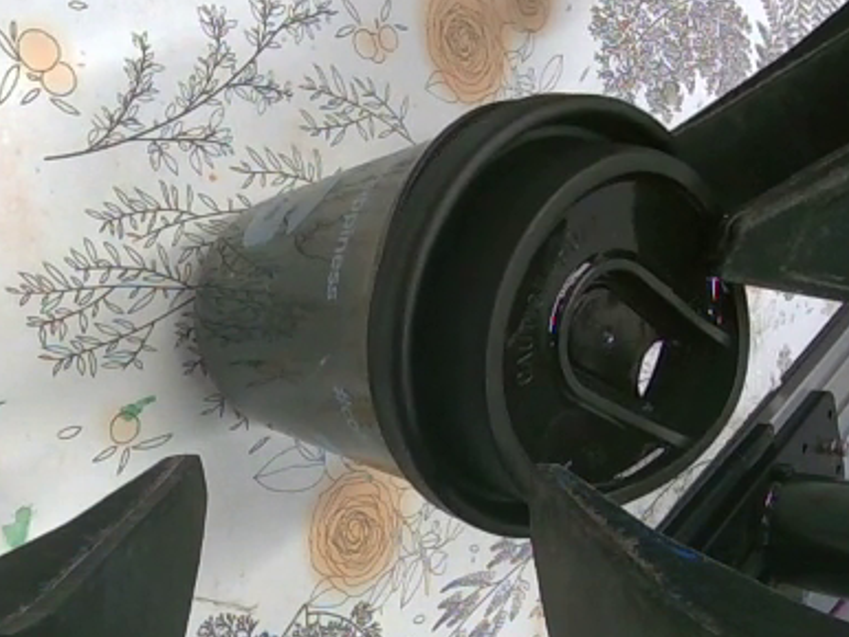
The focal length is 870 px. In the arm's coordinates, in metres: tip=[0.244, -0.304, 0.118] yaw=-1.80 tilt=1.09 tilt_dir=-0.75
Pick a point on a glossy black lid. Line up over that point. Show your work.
Glossy black lid: at (579, 315)
Going straight down, the gripper lands at: (104, 445)
Error right in the picture: about 0.037 m
Error up in the picture: about 0.030 m
Picture right, in the arm's axes = (cos(yaw), sin(yaw)) = (cos(-1.80), sin(-1.80)) = (-0.227, -0.974)
Picture up, in the arm's axes = (-sin(yaw), cos(yaw)) = (0.974, -0.227)
Move = error right * picture right + error up * picture up = 0.037 * (-0.227, -0.974) + 0.030 * (0.974, -0.227) = (0.021, -0.043) m
Target = tip + move = (0.244, -0.304) + (0.021, -0.043) = (0.265, -0.347) m
Length of the move = sqrt(0.021^2 + (-0.043)^2) = 0.048 m
Already lined up (within 0.02 m)? 0.048 >= 0.02, so no
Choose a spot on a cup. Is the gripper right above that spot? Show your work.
Cup: at (324, 315)
Going straight down, the gripper lands at: (104, 445)
Error right in the picture: about 0.009 m
Error up in the picture: about 0.031 m
Picture right, in the arm's axes = (cos(yaw), sin(yaw)) = (cos(-1.80), sin(-1.80)) = (-0.227, -0.974)
Picture up, in the arm's axes = (-sin(yaw), cos(yaw)) = (0.974, -0.227)
Move = error right * picture right + error up * picture up = 0.009 * (-0.227, -0.974) + 0.031 * (0.974, -0.227) = (0.028, -0.016) m
Target = tip + move = (0.244, -0.304) + (0.028, -0.016) = (0.272, -0.320) m
Length of the move = sqrt(0.028^2 + (-0.016)^2) = 0.032 m
Lined up (within 0.02 m)? 0.032 >= 0.02, so no
